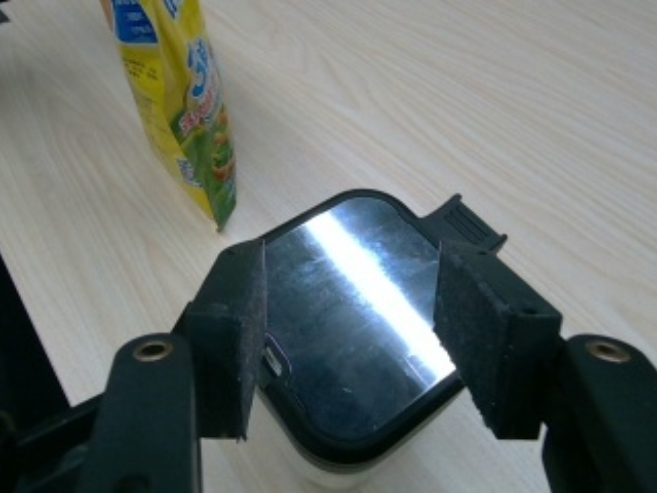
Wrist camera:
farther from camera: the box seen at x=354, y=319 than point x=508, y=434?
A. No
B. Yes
B.

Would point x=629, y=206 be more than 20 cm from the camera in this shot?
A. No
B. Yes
B.

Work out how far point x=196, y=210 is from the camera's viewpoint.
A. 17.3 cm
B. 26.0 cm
B.

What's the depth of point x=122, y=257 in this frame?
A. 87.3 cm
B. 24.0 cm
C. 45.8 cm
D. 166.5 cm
B.

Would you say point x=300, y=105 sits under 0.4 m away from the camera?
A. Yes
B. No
A.

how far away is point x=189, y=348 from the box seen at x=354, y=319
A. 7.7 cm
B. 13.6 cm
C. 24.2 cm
B.

